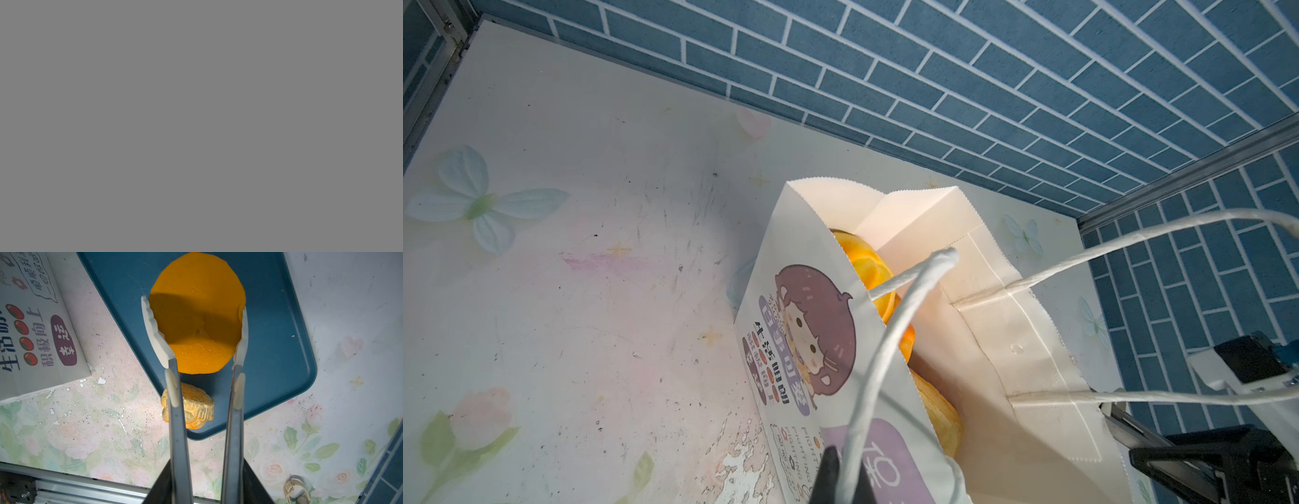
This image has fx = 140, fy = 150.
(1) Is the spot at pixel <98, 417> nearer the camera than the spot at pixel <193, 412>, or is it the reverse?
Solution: Of the spot at pixel <98, 417> and the spot at pixel <193, 412>, the one in front from the camera's view is the spot at pixel <193, 412>.
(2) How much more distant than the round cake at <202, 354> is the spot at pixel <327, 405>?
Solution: Taking the round cake at <202, 354> as the reference, the spot at pixel <327, 405> is farther away by 12.0 centimeters.
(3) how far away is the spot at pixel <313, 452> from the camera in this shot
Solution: Measured from the camera, the spot at pixel <313, 452> is 30.3 centimeters away.
